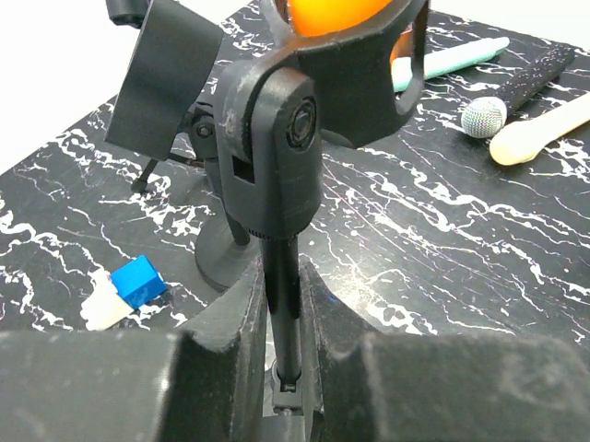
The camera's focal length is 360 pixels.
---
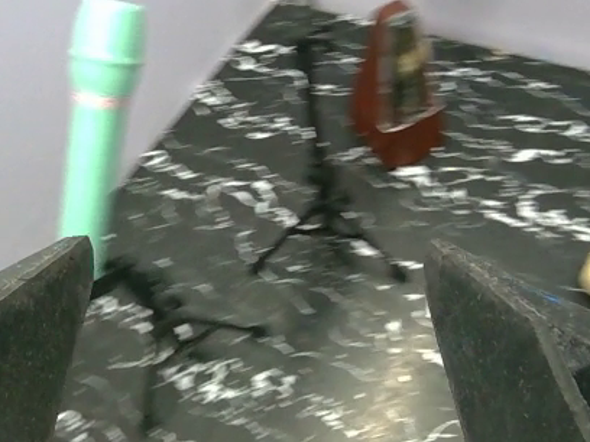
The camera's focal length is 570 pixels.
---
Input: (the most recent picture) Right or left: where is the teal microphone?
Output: left
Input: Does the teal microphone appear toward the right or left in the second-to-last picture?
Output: right
